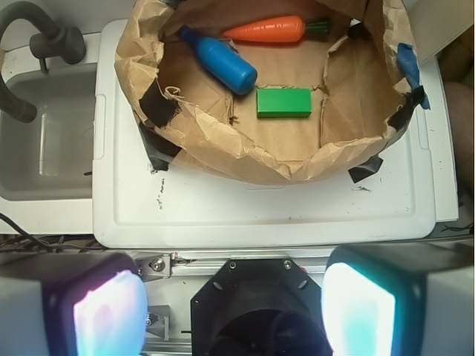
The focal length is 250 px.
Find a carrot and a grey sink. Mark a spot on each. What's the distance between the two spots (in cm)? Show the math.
Carrot: at (267, 30), depth: about 28.4 cm
Grey sink: at (45, 141), depth: about 30.9 cm
Difference across the image: about 31.5 cm
Depth difference = 30.9 - 28.4 = 2.5 cm
Straight-line distance = sqrt(difference across the image^2 + depth difference^2) = sqrt(31.5^2 + 2.5^2) = 31.6 cm
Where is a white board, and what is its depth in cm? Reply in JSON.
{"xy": [260, 211], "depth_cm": 28.2}
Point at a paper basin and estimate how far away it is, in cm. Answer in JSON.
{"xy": [246, 159], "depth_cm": 17.2}
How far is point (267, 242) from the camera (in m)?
0.278
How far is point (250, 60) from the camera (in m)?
0.299
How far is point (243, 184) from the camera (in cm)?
28.5
